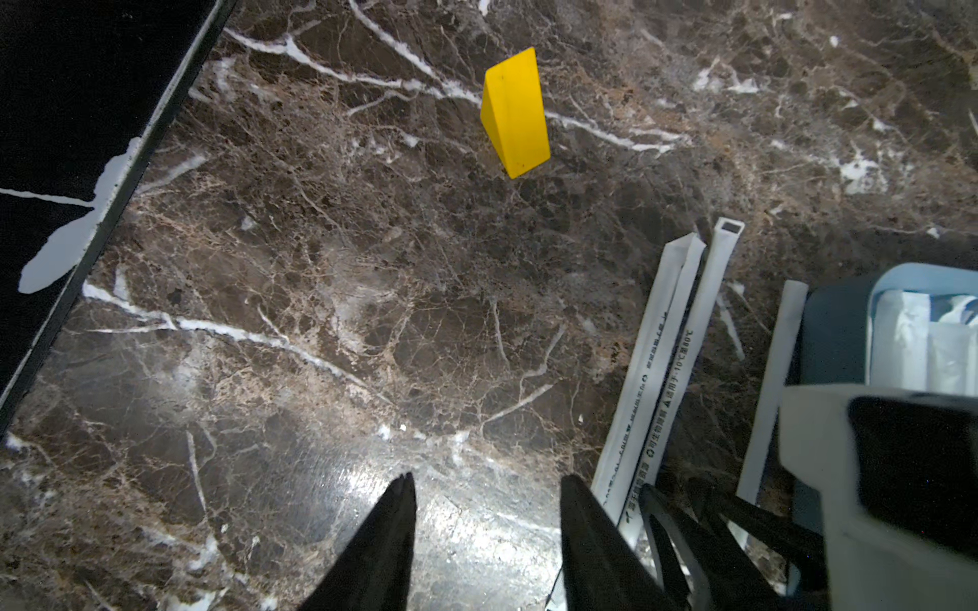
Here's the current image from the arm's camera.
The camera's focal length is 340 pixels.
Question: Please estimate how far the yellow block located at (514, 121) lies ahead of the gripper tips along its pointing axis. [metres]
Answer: 0.148 m.

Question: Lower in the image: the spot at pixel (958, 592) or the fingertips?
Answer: The spot at pixel (958, 592) is lower in the image.

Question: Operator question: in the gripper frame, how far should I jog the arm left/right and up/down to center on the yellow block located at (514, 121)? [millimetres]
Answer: Move 19 mm to the right and 83 mm up.

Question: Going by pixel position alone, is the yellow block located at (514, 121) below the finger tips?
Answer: No.

